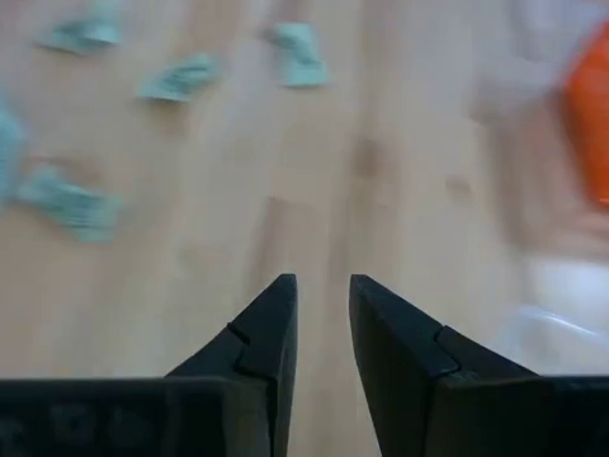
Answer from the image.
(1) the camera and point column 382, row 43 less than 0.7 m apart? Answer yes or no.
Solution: Yes.
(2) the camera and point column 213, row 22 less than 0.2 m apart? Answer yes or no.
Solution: No.
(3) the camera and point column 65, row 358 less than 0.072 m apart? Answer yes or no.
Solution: No.
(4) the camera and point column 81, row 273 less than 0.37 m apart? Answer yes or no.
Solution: Yes.
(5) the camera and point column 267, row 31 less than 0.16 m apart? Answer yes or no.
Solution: No.
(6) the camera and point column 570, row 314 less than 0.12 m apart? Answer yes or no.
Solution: No.
